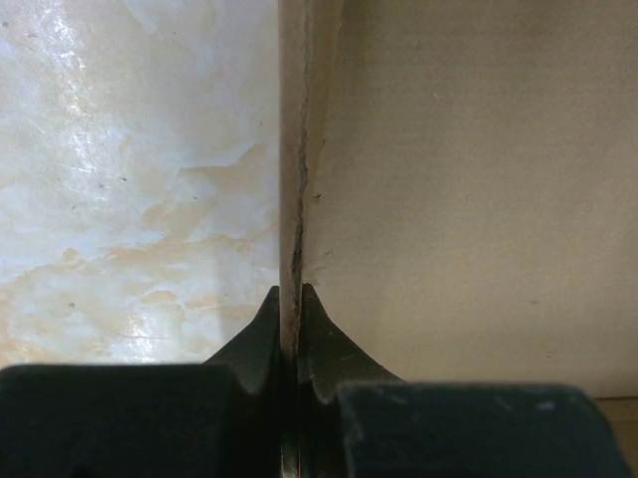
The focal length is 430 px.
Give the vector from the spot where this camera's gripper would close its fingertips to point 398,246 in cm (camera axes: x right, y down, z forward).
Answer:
(3.7, -1.7, 0.5)

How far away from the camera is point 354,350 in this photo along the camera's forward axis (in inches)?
3.54

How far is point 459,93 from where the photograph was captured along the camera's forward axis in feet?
0.410

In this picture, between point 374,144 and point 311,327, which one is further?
point 374,144

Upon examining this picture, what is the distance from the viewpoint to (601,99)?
0.129 meters

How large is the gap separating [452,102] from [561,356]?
133 mm

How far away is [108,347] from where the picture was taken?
18.1cm

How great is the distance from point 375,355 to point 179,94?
12.9 centimetres

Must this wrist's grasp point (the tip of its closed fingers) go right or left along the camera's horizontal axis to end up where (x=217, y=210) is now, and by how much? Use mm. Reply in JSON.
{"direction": "left", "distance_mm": 25}

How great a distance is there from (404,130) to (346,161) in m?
0.019

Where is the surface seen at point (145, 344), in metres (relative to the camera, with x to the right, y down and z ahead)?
(-0.075, 0.045, 0.181)

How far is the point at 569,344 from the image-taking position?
0.191 m

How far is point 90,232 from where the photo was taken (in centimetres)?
14.6

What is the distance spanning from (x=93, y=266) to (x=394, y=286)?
11.3 centimetres

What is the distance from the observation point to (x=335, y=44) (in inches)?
4.50

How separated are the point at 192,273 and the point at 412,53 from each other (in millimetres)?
105

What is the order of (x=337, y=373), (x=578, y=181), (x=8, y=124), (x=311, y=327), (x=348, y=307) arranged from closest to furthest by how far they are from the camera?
(x=337, y=373) → (x=311, y=327) → (x=8, y=124) → (x=578, y=181) → (x=348, y=307)

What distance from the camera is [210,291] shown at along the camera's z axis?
0.544 feet

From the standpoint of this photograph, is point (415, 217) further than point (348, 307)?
No

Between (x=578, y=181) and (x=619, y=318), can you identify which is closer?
(x=578, y=181)

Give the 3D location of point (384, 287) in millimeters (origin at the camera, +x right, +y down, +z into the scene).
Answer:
(24, 18, 165)

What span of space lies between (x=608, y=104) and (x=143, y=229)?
15.1 centimetres

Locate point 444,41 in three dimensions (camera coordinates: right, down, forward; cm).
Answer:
(3.3, -5.3, 11.7)

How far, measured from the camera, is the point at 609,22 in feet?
0.385

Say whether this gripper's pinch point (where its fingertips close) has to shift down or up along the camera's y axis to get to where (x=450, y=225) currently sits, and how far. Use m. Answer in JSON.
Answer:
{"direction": "up", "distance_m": 0.024}

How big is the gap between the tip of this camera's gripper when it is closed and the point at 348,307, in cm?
3.0

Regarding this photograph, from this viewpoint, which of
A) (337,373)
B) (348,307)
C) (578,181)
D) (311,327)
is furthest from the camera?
(348,307)
